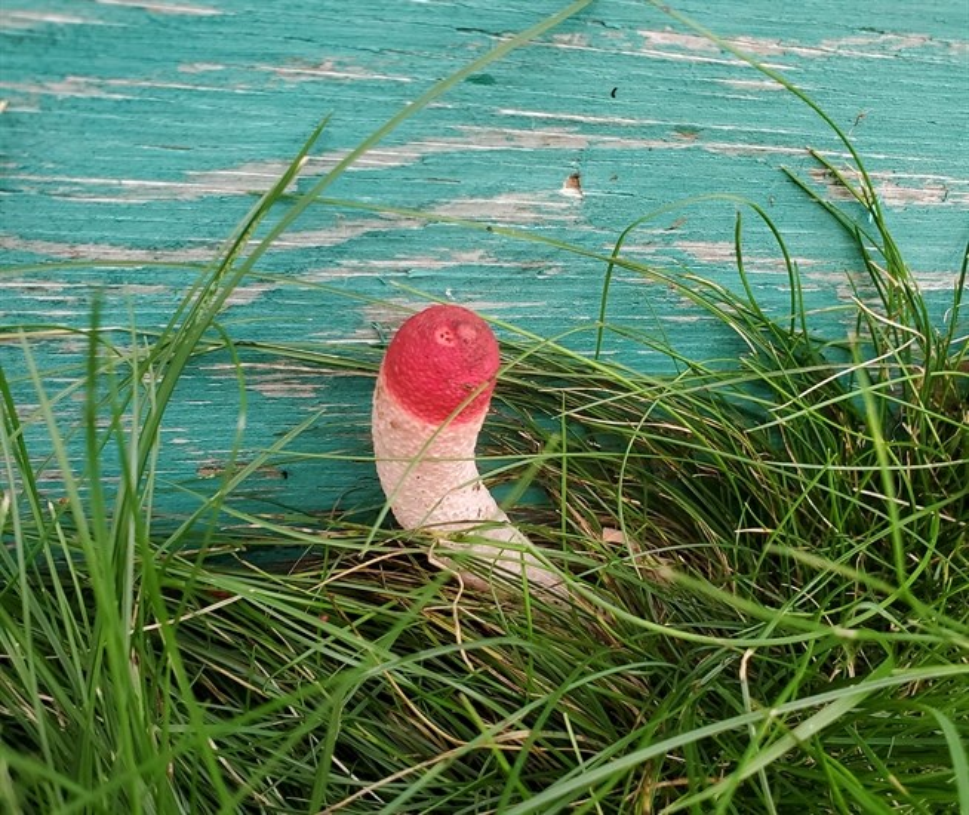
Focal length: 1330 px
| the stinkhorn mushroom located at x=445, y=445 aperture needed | 1 inch |
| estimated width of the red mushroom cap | 1 inch |
